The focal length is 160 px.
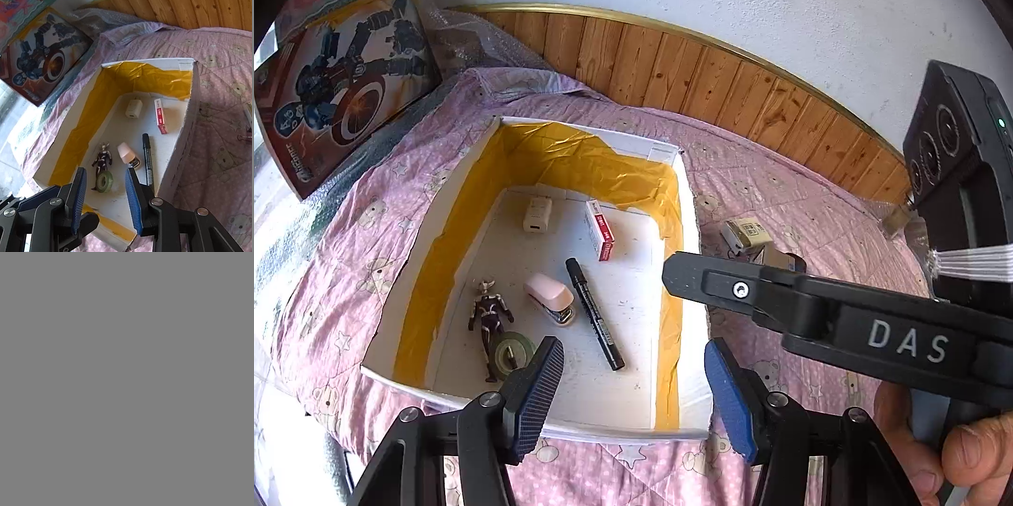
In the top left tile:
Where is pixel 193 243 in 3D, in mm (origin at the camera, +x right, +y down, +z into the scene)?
(36, 56, 55)

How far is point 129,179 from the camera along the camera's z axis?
10.5 cm

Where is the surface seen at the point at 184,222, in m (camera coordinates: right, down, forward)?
(0.033, 0.050, 0.067)

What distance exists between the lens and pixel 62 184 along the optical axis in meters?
0.307

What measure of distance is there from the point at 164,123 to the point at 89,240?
28.5 cm

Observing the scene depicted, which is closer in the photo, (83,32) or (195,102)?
(195,102)

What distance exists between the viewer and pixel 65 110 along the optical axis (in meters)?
0.538

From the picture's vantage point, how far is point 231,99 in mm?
291

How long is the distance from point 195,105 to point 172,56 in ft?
0.943

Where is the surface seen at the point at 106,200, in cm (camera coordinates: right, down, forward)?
(-3.7, 15.3, 29.4)

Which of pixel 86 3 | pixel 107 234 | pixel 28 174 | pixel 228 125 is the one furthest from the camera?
pixel 86 3

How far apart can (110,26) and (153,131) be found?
0.577 meters

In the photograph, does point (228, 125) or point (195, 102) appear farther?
point (228, 125)

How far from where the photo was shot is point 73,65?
692 mm

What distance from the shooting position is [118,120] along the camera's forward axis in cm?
39.9

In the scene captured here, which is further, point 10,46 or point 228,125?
point 10,46

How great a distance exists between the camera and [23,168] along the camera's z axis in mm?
466

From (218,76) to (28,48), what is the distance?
2.485 feet

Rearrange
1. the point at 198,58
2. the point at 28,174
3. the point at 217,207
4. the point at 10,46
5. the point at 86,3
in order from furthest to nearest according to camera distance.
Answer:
the point at 86,3 → the point at 10,46 → the point at 28,174 → the point at 198,58 → the point at 217,207

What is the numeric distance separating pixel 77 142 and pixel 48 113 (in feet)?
1.056

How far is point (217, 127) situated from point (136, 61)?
0.213 m

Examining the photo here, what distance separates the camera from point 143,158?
314 mm

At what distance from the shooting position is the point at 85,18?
2.005 feet
